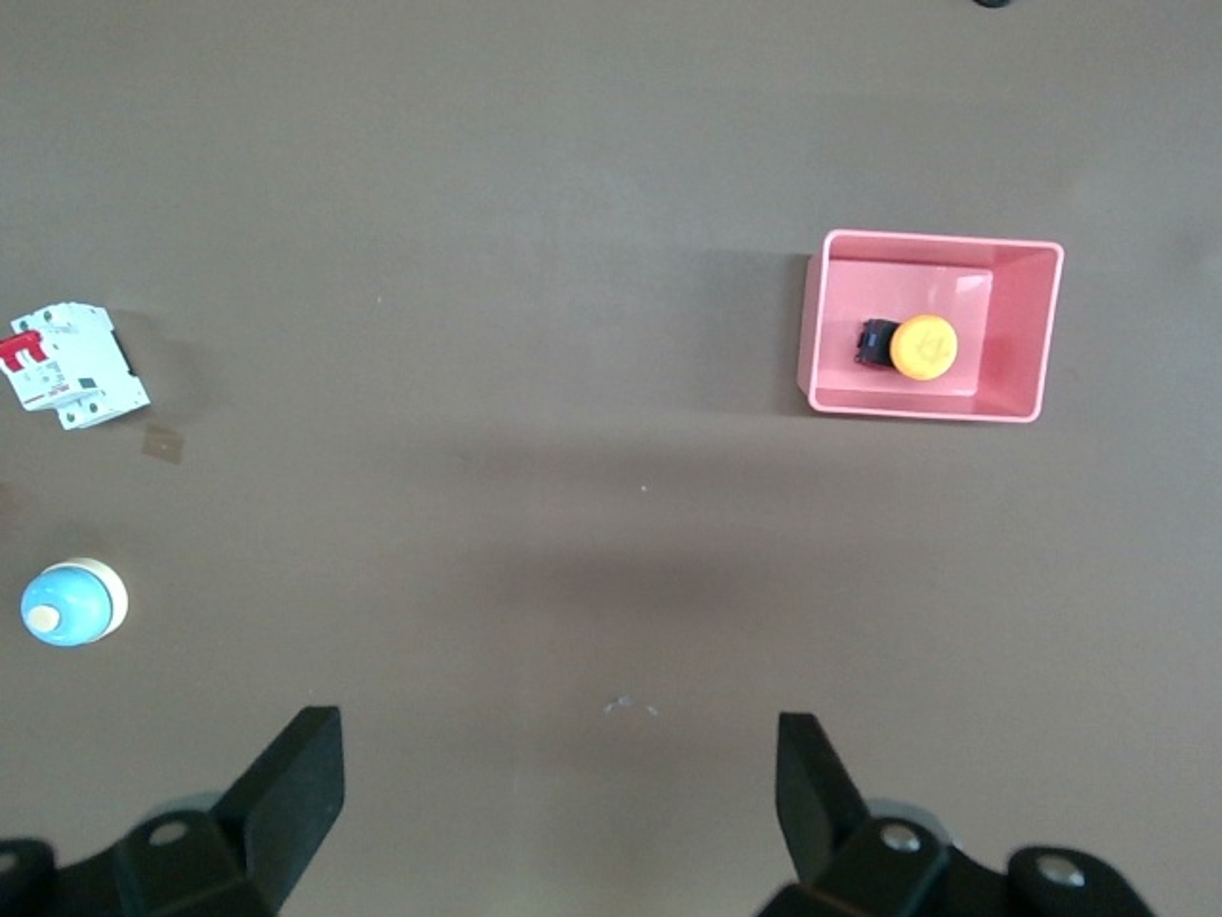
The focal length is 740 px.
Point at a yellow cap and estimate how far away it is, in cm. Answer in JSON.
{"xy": [923, 342], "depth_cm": 43.8}
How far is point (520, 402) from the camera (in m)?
0.53
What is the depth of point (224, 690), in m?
0.57
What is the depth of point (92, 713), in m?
0.58
